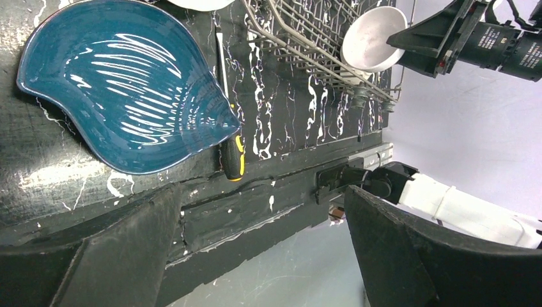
**Of the dark blue plate at x=114, y=64 and the white bowl at x=367, y=54, which is closer to the fingertips on the gripper?
(a) the dark blue plate
(b) the white bowl**
a

**Suppose the gripper extends 10 cm forward. Do the fingertips end up beyond the point level with the screwdriver at x=232, y=149?
(a) No
(b) Yes**
a

**in the picture, is the screwdriver at x=232, y=149 down or up relative to the white bowl at x=367, y=54?
(a) up
(b) down**
b

**Is the gripper on the left-hand side of the screwdriver at x=232, y=149?
(a) Yes
(b) No**
b

